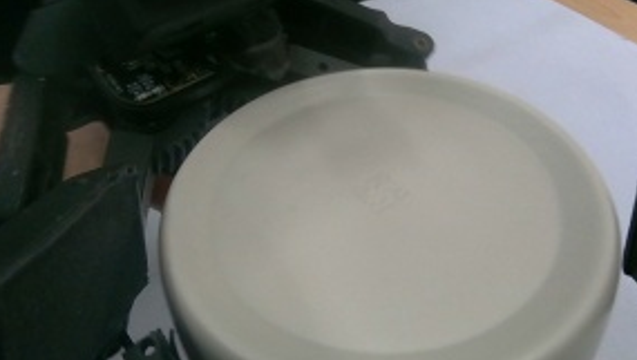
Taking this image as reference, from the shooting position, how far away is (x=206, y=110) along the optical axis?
0.140 m

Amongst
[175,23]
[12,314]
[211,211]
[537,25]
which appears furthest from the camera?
[537,25]

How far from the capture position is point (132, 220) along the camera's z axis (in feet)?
0.273

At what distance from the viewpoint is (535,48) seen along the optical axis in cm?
42.5

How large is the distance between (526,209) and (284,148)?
4.2cm

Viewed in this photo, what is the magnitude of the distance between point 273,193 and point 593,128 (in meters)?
0.343

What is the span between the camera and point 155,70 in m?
0.136

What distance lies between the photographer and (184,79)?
0.451ft

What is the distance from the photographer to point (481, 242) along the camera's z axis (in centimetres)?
7.2

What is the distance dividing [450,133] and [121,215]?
5.8cm

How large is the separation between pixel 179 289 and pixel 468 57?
0.406m

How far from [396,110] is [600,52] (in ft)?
1.348

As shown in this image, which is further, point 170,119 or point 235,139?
point 170,119

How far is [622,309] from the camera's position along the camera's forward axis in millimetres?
249

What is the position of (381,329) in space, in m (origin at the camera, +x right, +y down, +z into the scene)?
(0.008, 0.019, 0.064)

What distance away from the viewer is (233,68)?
142 millimetres

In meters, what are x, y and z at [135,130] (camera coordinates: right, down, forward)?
(-0.050, -0.014, 0.134)

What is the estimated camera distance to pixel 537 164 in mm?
81

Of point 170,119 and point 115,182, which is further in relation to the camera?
point 170,119

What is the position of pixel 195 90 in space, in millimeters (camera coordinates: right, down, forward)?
(-35, -25, 137)

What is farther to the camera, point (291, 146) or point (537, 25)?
point (537, 25)

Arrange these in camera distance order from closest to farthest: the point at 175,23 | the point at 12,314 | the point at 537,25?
the point at 12,314
the point at 175,23
the point at 537,25
